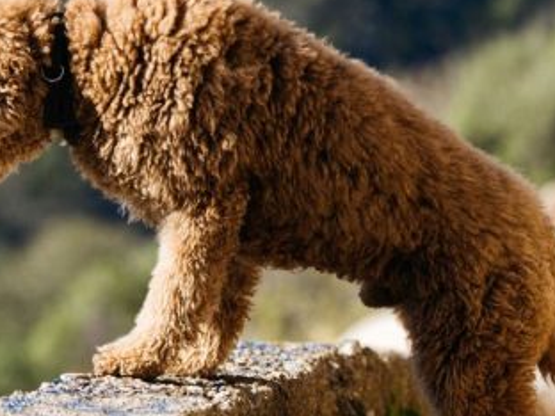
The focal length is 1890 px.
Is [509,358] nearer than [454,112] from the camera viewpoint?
Yes

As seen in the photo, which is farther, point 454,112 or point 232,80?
point 454,112

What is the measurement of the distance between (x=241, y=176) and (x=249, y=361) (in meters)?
1.16

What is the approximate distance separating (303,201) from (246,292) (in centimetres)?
49

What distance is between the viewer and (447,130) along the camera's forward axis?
19.7ft

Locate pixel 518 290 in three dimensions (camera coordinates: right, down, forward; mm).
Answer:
(716, 247, 5804)

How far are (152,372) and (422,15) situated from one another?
6019cm

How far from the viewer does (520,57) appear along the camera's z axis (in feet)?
90.6

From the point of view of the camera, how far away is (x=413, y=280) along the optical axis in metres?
5.81

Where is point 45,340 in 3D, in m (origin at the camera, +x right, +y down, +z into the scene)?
(-3.63, 2.09, 29.58)

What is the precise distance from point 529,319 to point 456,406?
1.12ft

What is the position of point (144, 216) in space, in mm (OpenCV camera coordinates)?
(-405, 25, 5802)

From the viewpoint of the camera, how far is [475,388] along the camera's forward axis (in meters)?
5.81

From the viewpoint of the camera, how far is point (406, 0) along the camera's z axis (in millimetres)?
65415

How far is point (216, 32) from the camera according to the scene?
556 centimetres

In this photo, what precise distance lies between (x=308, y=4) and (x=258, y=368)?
58341 mm

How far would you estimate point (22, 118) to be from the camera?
552cm

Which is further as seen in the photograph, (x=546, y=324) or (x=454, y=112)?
(x=454, y=112)

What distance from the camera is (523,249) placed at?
19.1 feet

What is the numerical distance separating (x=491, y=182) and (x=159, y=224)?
102 centimetres

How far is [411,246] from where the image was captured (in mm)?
5741
